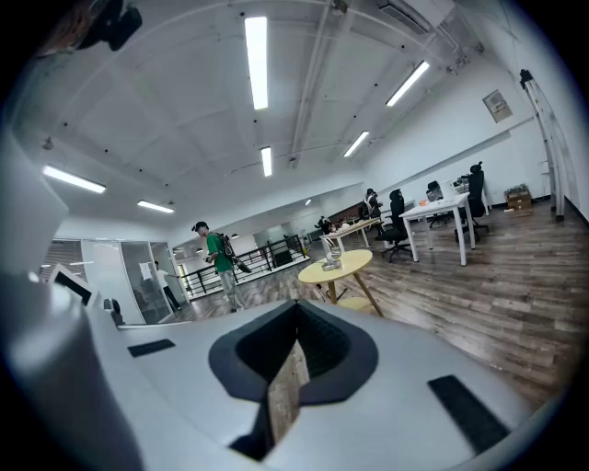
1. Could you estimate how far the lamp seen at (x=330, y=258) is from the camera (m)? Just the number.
0.97
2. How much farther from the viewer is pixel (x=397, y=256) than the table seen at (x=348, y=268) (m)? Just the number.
1.37
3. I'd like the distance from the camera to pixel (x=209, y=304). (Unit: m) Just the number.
3.39
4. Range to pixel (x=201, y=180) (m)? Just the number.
3.99
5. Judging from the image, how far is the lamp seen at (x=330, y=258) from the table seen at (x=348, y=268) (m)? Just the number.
0.15
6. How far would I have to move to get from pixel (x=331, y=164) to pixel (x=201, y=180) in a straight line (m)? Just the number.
4.94
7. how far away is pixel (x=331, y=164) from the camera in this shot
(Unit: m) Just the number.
5.26
